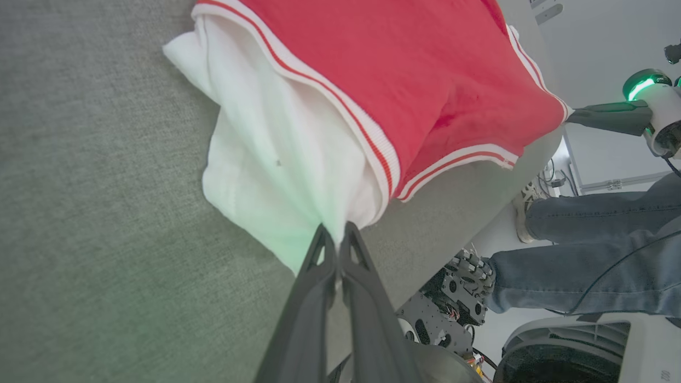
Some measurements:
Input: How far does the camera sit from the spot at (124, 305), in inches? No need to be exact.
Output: 5
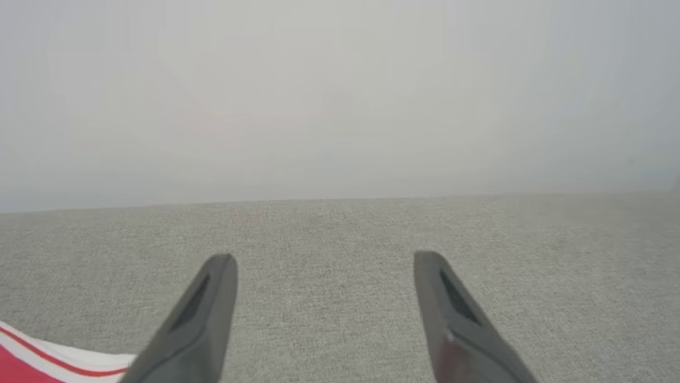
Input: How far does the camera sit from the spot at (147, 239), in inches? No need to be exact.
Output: 14
